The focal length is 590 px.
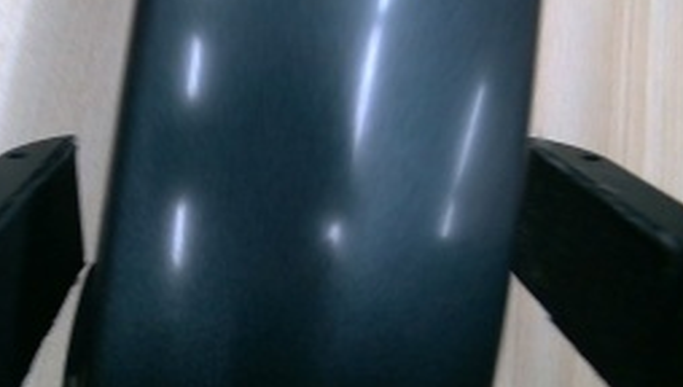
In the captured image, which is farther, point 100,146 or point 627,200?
point 100,146

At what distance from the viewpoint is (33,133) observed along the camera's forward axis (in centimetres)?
11.5

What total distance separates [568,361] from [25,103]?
0.441 feet

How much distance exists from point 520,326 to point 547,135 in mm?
47

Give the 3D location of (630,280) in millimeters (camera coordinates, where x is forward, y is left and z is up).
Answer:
(81, -37, -11)

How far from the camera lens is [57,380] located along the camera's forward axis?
102 mm

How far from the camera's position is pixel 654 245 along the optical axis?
7.7 cm

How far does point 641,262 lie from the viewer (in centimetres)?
7.9

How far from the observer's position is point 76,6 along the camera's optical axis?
122mm

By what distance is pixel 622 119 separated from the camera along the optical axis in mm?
160

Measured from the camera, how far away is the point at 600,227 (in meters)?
0.086

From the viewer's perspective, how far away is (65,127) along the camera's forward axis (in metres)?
0.117

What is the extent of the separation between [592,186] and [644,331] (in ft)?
0.066

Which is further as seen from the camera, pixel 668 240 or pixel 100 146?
pixel 100 146

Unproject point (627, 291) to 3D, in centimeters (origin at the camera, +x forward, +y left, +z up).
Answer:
(8.2, -3.7, -1.3)

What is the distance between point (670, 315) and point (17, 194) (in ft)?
0.273

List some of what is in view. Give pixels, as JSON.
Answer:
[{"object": "glossy handle", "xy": [321, 173]}]
